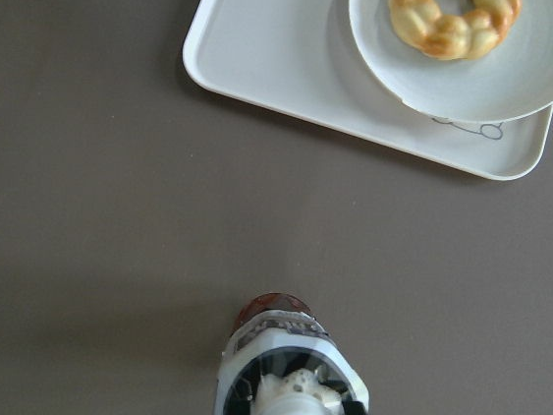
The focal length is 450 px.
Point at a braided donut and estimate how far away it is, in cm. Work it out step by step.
Pixel: (444, 36)
Endpoints: (389, 1), (521, 1)
Span in pixels = 521 - 389 = 132 px
True span: about 10.3 cm
Distance from the camera = focal length * true span / span in pixels = 450 * 10.3 / 132 = 35.1 cm
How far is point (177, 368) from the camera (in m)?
0.354
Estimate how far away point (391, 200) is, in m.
0.371
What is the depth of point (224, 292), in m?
0.363
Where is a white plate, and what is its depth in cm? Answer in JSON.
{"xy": [503, 86], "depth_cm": 37.4}
